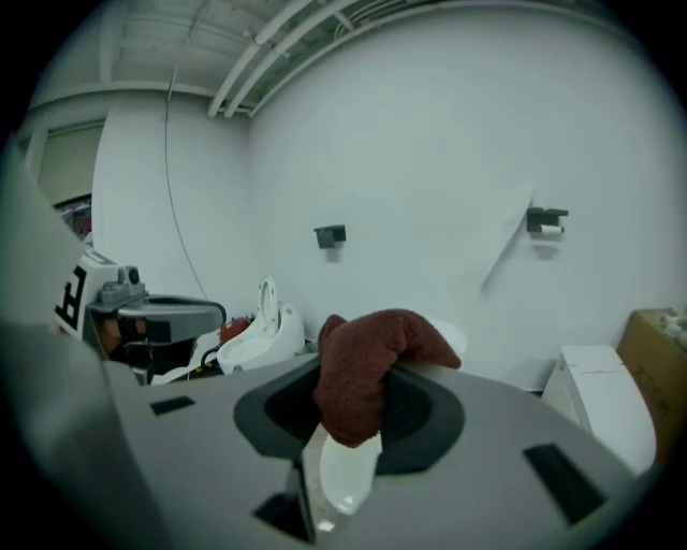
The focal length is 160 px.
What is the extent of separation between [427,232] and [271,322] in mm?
1131

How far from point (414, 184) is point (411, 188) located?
27mm

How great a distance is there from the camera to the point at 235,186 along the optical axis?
1.372 m

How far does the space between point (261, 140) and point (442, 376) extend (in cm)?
204.1

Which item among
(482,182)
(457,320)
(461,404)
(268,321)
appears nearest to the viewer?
(461,404)

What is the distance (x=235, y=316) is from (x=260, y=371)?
5.779ft

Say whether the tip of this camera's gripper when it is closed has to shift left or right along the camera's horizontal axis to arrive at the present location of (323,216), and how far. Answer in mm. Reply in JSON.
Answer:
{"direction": "left", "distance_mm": 175}

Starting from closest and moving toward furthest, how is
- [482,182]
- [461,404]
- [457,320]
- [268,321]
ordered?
[461,404] < [482,182] < [457,320] < [268,321]

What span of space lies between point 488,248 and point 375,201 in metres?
0.624

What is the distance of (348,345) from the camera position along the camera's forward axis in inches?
3.10

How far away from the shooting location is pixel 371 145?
75.4 cm

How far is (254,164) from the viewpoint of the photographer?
4.453ft

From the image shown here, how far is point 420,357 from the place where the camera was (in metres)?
0.088

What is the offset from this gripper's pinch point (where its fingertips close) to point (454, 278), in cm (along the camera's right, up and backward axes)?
(52.9, 3.3, -62.1)

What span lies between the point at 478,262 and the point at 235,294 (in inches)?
76.71

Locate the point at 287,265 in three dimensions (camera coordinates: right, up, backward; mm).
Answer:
(-577, 81, -1417)

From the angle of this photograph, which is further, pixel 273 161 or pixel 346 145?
pixel 273 161

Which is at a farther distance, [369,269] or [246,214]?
[246,214]

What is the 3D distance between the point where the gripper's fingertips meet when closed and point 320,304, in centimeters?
123.8

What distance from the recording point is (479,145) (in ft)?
1.611

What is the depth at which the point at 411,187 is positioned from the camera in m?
0.723

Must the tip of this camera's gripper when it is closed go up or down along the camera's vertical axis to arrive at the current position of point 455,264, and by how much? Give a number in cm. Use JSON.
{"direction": "up", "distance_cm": 10.2}

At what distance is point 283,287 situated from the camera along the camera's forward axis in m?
1.541

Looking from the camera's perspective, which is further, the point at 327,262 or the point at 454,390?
the point at 327,262

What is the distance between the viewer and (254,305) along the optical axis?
5.151ft

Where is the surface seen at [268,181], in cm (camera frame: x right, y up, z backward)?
(-75.7, 87.2, -128.6)

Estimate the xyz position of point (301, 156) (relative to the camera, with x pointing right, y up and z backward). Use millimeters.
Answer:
(-369, 888, -1024)
